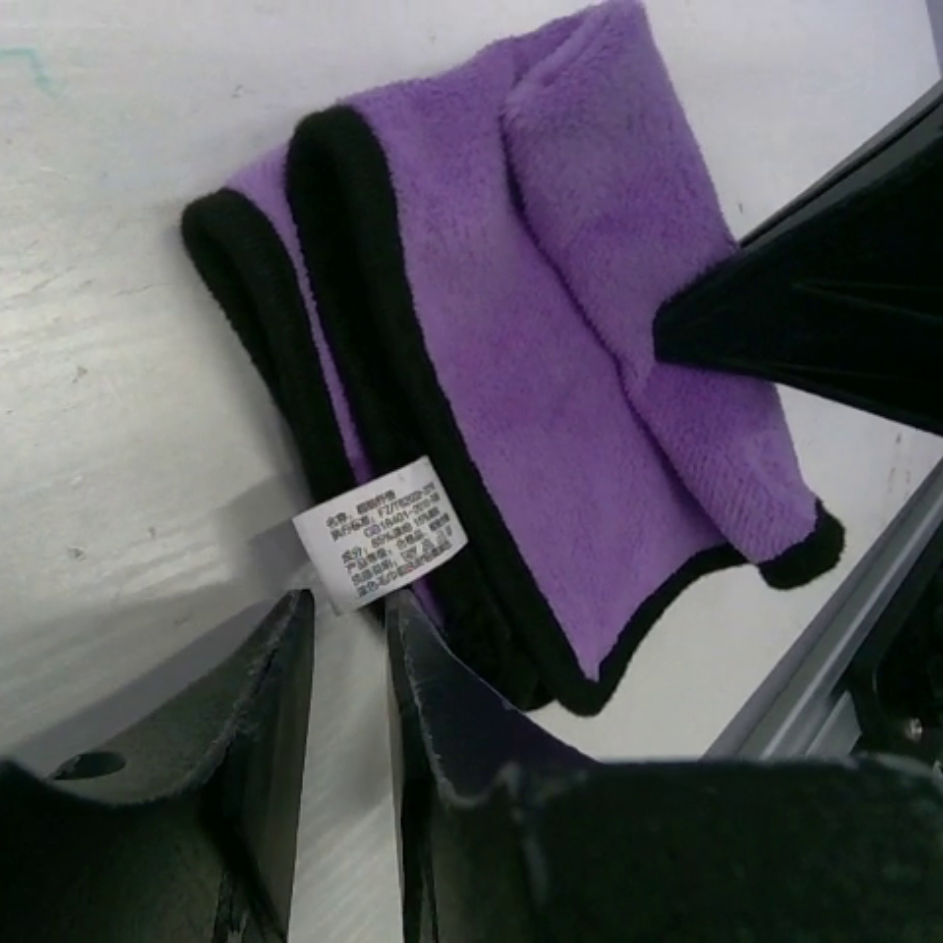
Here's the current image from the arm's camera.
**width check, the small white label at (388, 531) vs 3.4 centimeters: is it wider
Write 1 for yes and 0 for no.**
0

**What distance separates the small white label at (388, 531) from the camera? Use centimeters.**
That's 15.1 centimeters.

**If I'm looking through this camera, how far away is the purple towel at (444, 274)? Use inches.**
I'd say 6.5 inches.

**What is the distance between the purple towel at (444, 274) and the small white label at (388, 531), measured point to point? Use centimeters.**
My estimate is 5.8 centimeters.

